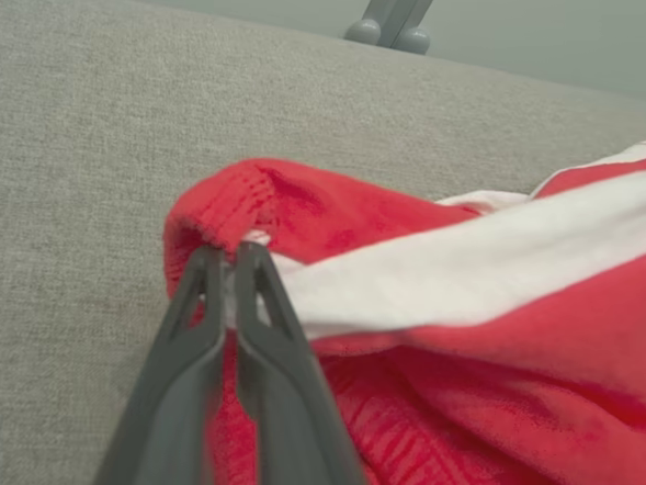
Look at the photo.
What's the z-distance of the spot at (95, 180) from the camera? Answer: Depth: 18.6 centimetres.
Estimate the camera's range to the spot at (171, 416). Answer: Roughly 6.8 centimetres.
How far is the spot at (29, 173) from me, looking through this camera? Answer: About 17.6 centimetres from the camera.
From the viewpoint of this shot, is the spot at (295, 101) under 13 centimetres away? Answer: no
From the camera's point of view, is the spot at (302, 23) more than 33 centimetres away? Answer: yes
